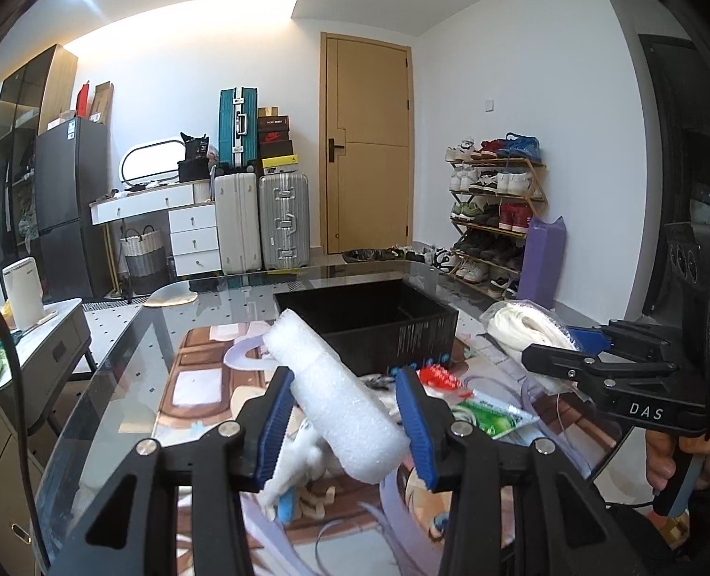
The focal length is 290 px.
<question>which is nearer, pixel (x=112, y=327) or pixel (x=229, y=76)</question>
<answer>Pixel (x=112, y=327).</answer>
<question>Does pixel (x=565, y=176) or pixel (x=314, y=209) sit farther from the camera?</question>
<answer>Pixel (x=314, y=209).</answer>
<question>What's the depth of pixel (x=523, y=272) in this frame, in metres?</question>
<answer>Approximately 1.39 m.</answer>
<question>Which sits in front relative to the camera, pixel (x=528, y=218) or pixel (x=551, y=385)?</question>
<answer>Pixel (x=551, y=385).</answer>
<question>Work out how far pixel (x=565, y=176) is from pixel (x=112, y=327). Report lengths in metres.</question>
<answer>Approximately 2.74 m.</answer>
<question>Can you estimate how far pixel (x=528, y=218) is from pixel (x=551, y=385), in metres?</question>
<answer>Approximately 1.53 m.</answer>
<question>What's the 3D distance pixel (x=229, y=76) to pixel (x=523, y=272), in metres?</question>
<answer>Approximately 2.58 m.</answer>
